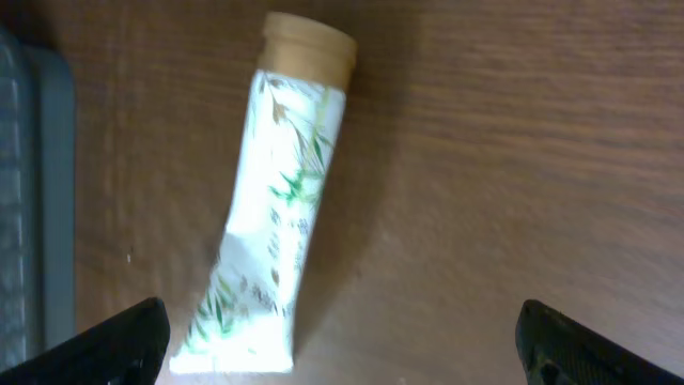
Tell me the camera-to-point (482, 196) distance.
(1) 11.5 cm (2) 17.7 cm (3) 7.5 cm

2

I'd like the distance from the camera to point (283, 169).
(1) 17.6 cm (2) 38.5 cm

1

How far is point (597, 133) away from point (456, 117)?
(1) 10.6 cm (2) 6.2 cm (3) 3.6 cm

2

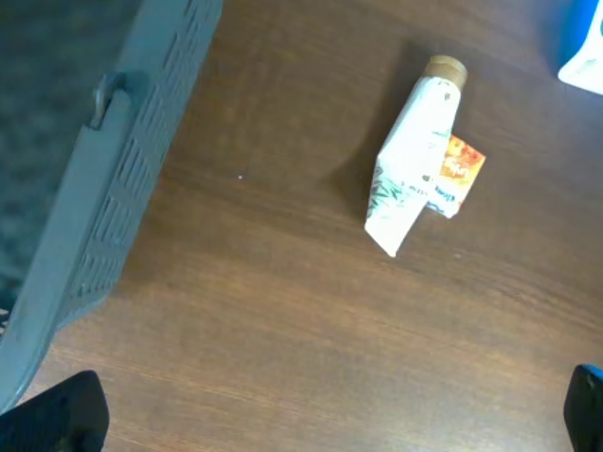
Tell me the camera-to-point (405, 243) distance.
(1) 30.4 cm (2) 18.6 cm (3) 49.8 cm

3

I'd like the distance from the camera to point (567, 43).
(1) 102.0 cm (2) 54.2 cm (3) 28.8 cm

2

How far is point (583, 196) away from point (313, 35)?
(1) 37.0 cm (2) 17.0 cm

1

